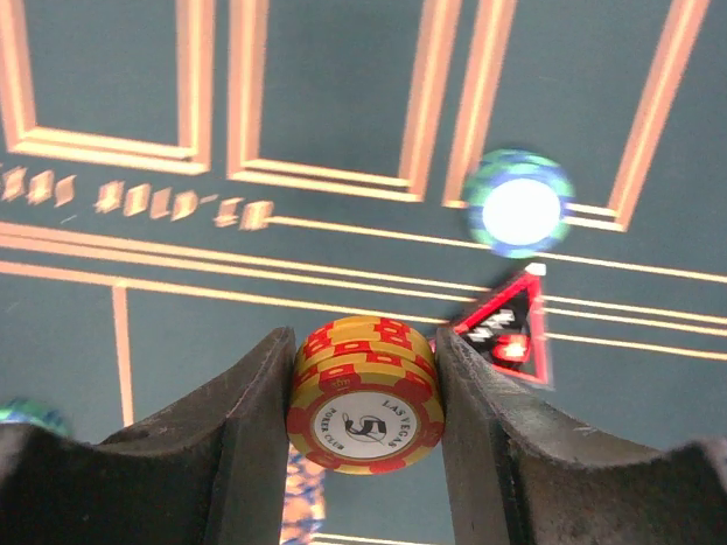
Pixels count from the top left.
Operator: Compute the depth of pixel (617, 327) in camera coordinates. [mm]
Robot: About 239 mm
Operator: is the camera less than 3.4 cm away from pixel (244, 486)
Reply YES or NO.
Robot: NO
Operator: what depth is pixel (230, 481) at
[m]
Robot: About 0.075 m
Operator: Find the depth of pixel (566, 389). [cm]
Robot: About 25.3 cm
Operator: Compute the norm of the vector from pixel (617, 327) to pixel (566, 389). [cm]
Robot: About 4.0 cm
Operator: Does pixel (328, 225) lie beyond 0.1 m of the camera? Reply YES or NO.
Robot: YES
